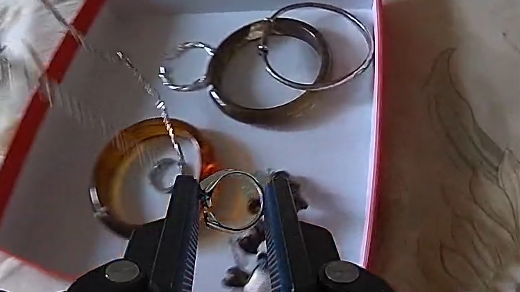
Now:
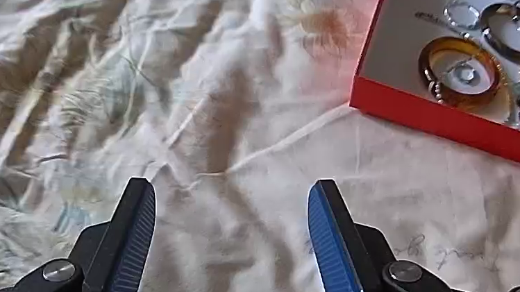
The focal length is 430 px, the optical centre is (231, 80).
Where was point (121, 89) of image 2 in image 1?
out of view
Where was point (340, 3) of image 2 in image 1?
hidden
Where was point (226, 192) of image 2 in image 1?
out of view
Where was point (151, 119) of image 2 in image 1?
out of view
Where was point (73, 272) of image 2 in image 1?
on the gripper
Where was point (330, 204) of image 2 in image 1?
on the gripper
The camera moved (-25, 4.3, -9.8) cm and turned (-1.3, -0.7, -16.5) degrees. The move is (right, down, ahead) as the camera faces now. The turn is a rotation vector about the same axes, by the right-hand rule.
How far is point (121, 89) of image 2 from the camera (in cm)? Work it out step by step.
Match in image 1: out of view, so can't triangulate
Depth by eye ≈ 37.4 cm
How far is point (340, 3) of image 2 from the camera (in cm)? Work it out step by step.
Match in image 1: hidden, so can't triangulate
Depth by eye ≈ 40.9 cm
